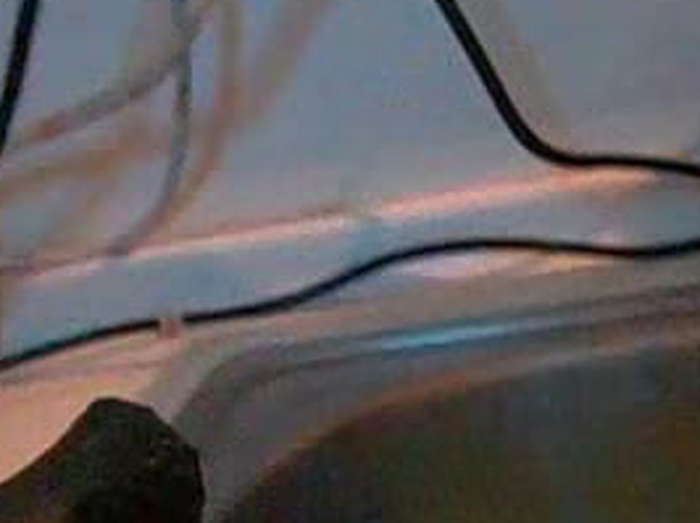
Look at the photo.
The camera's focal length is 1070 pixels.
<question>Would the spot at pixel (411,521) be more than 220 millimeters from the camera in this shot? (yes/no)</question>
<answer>yes</answer>
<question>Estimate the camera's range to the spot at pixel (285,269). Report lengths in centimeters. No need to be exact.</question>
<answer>Close to 48 centimeters.</answer>
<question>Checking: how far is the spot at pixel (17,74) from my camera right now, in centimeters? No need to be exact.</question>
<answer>I'd say 40 centimeters.</answer>
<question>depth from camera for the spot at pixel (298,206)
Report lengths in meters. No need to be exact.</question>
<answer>The camera is 0.48 meters from the spot at pixel (298,206).</answer>
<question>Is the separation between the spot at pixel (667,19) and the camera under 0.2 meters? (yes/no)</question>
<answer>no</answer>
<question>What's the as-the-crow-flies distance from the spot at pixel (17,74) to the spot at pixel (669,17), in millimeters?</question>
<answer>The distance is about 249 millimeters.</answer>
